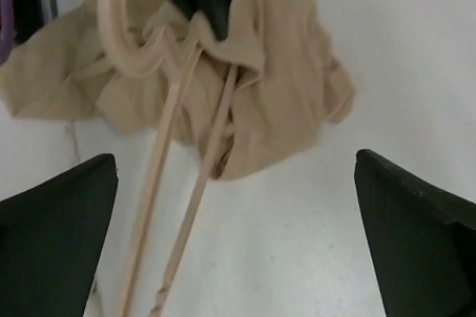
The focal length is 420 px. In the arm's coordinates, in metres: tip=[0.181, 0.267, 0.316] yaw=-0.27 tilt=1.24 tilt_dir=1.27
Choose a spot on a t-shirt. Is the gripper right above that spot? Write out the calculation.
T-shirt: at (280, 63)
Where the gripper would land: (223, 229)
Offset right in the picture ≈ 0.056 m
Offset up in the picture ≈ 0.162 m
Picture right, in the arm's axes = (cos(yaw), sin(yaw)) = (cos(-0.27), sin(-0.27)) = (0.964, -0.267)
Picture up, in the arm's axes = (-sin(yaw), cos(yaw)) = (0.267, 0.964)
Move = offset right · picture right + offset up · picture up = 0.056 · (0.964, -0.267) + 0.162 · (0.267, 0.964) = (0.097, 0.141) m
Goal = tip + move = (0.181, 0.267) + (0.097, 0.141) = (0.278, 0.408) m
Distance to move = √(0.097² + 0.141²) = 0.171 m
Lined up (within 0.02 m)? 0.171 ≥ 0.02, so no
